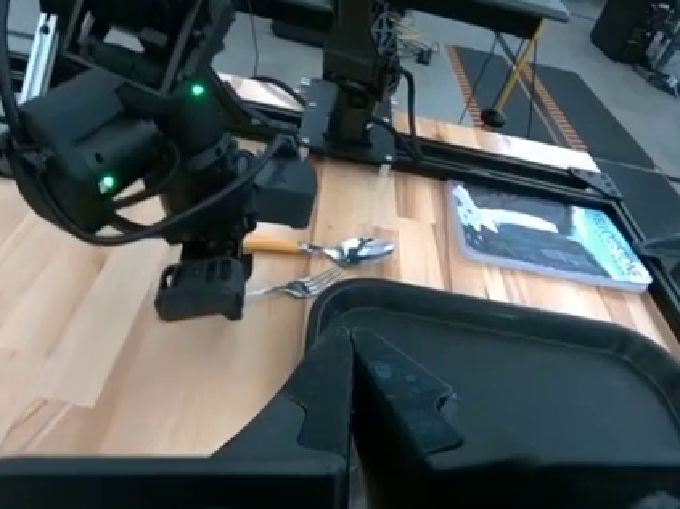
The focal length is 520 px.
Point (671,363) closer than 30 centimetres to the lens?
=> no
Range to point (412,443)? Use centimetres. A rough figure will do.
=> 7
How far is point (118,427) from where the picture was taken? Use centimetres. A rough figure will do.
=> 36
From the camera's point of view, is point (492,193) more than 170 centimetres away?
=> no
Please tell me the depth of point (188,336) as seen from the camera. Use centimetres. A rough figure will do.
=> 43
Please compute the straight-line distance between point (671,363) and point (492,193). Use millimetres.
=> 297
